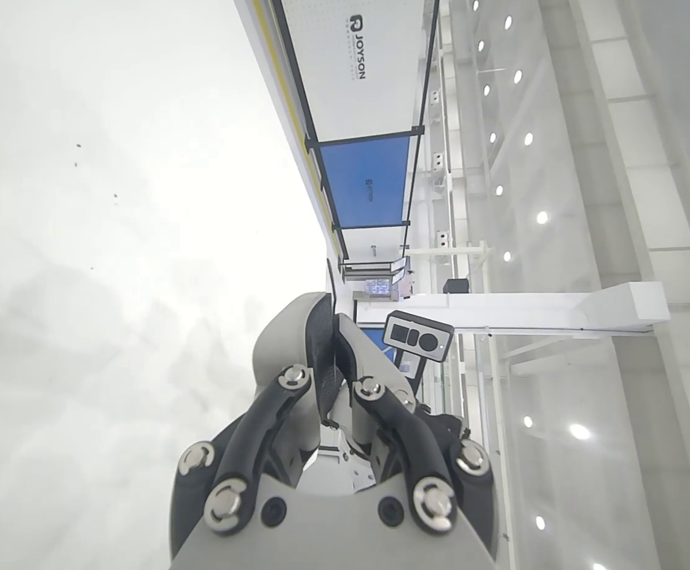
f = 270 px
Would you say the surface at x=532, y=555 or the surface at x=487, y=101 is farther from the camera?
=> the surface at x=487, y=101
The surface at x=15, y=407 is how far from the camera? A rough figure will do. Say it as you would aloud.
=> eleven centimetres
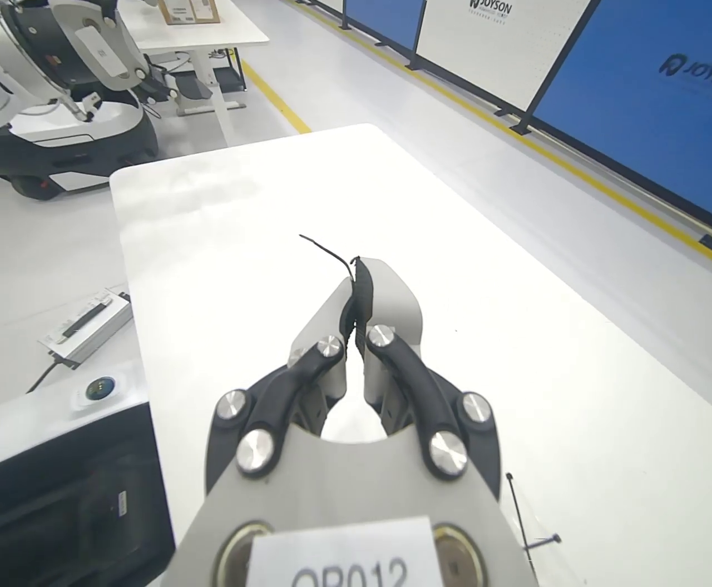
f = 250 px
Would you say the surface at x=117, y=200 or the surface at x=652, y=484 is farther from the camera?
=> the surface at x=117, y=200
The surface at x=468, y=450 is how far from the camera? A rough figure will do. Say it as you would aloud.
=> six centimetres
